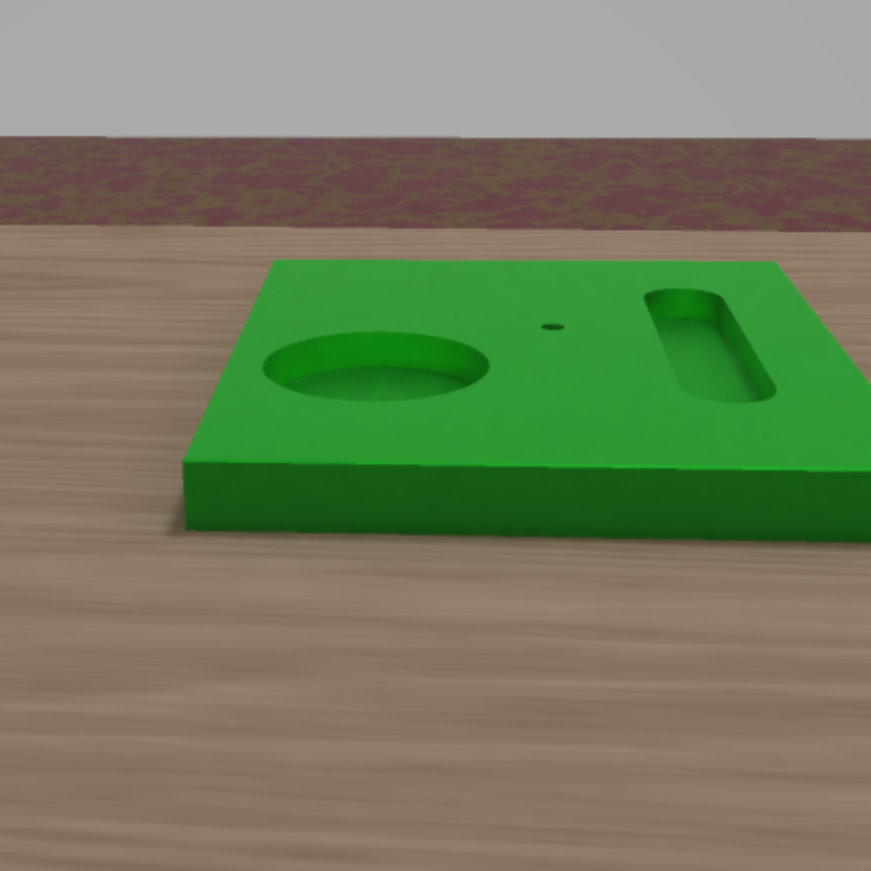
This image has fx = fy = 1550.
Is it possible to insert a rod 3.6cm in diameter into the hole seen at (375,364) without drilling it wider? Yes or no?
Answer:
yes
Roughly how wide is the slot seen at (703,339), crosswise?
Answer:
2.2cm
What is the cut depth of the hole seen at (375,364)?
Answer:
0.9cm
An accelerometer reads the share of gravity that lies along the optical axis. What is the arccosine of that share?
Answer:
69°
